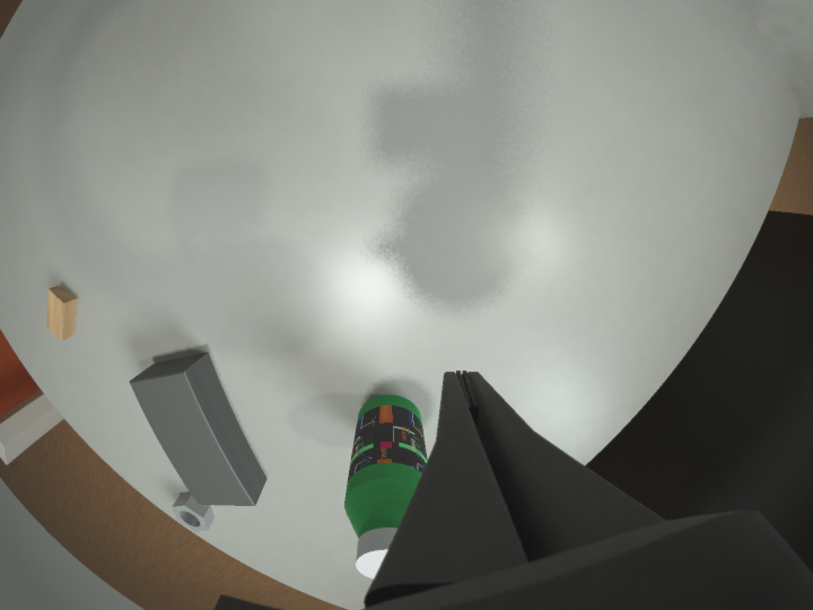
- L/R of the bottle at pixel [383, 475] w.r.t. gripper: Left
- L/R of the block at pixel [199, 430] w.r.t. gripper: Left
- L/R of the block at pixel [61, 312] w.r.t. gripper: Left
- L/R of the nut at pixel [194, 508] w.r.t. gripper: Left
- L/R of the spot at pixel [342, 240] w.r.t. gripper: Left
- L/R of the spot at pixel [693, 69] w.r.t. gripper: Right
